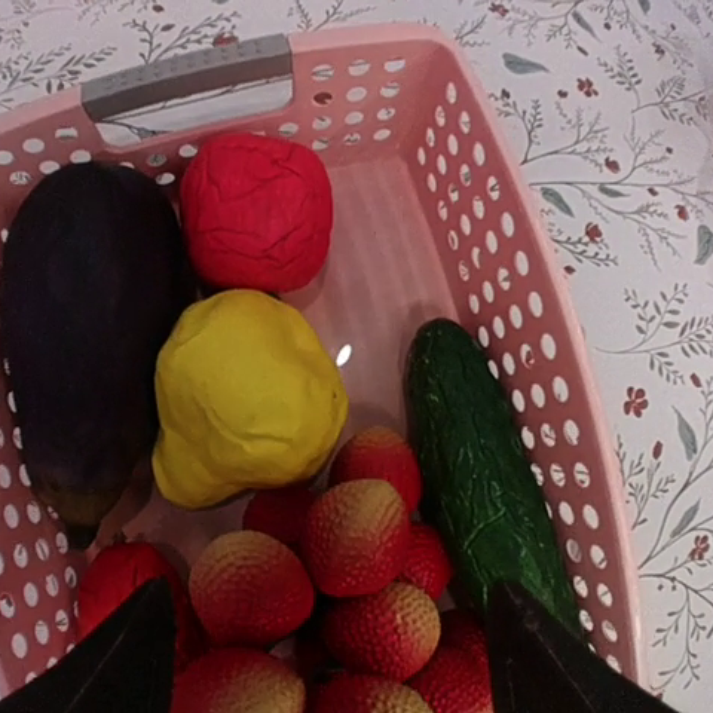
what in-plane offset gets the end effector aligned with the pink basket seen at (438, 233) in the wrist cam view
4.9 centimetres right, 3.8 centimetres up
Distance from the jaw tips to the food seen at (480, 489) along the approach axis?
7.0 centimetres
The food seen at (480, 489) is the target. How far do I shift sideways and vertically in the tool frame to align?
5.3 centimetres right, 3.1 centimetres down
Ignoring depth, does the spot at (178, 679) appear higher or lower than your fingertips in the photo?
lower
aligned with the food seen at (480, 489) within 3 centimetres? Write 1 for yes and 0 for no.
0
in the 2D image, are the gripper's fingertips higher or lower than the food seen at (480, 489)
lower
